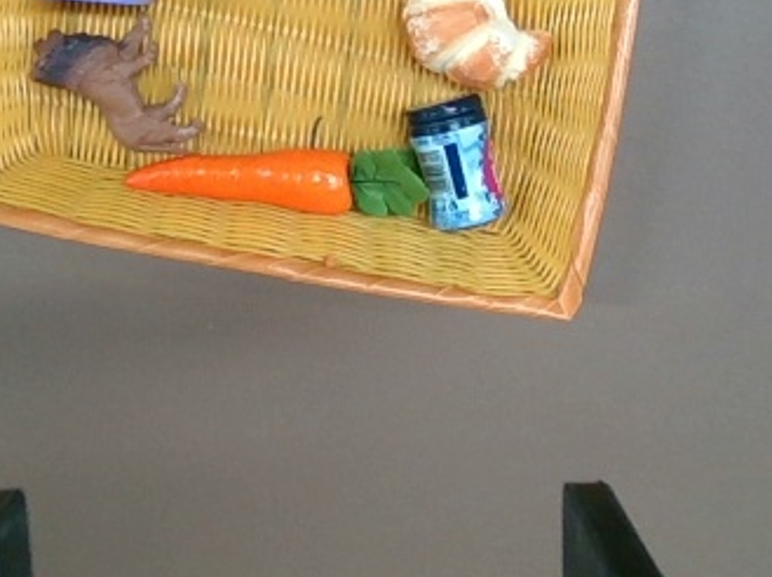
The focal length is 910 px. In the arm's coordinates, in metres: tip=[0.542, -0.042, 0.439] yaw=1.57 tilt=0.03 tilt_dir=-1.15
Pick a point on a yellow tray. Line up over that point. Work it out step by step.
Yellow tray: pixel (618, 71)
Going straight down, the gripper lands at: (352, 182)
Gap right in the image ~ 0.154 m
Gap up in the image ~ 0.067 m
Image right, in the arm's axes = (cos(yaw), sin(yaw)) = (cos(1.57), sin(1.57)) = (0.001, 1.000)
Image up, in the arm's axes = (-sin(yaw), cos(yaw)) = (-1.000, 0.001)
Move = gap right * image right + gap up * image up = 0.154 * (0.001, 1.000) + 0.067 * (-1.000, 0.001) = (-0.067, 0.154) m
New position = tip + move = (0.542, -0.042) + (-0.067, 0.154) = (0.475, 0.112) m
Length of the move = sqrt((-0.067)**2 + 0.154**2) = 0.168 m
Already lined up (within 0.02 m)? 0.168 >= 0.02, so no
